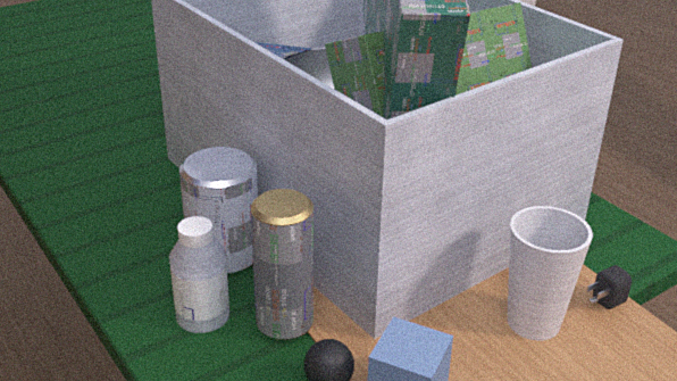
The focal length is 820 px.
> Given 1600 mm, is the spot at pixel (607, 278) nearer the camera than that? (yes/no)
yes
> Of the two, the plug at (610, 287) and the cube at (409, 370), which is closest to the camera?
the cube
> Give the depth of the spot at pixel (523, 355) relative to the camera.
733 mm
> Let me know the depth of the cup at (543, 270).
697 mm
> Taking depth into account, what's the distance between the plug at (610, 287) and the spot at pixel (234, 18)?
522 mm
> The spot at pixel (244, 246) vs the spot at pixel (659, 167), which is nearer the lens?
the spot at pixel (244, 246)
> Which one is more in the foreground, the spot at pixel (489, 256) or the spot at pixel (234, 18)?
the spot at pixel (489, 256)
